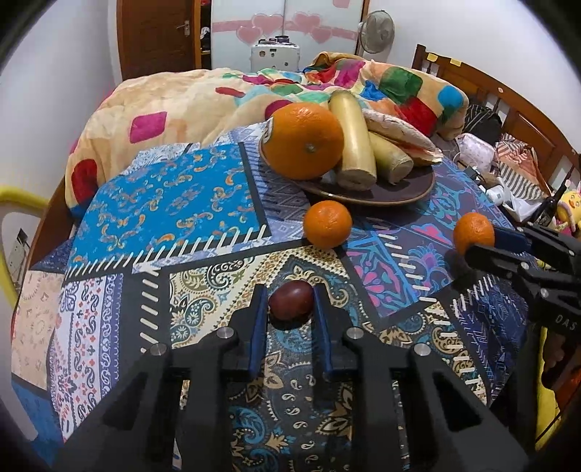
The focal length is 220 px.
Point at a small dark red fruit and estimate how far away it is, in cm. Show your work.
Position in the image: (291, 300)
Opposite edges: (288, 281), (295, 318)
Apparent size = sqrt((295 - 288)**2 + (318 - 281)**2) = 38 px
Actual size ~ 2.0 cm
Depth = focal length * actual size / apparent size = 220 * 2.0 / 38 = 11.6 cm
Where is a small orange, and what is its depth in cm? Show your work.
Position in the image: (327, 222)
Opposite edges: (304, 232), (350, 216)
Apparent size = sqrt((350 - 304)**2 + (232 - 216)**2) = 49 px
Actual size ~ 3.3 cm
Depth = focal length * actual size / apparent size = 220 * 3.3 / 49 = 14.8 cm
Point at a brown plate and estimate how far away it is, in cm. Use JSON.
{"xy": [416, 186], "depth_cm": 19.4}
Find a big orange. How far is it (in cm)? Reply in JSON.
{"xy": [301, 143], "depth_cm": 14.2}
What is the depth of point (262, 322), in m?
0.095
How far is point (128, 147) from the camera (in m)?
0.360
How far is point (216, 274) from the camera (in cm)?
13.9
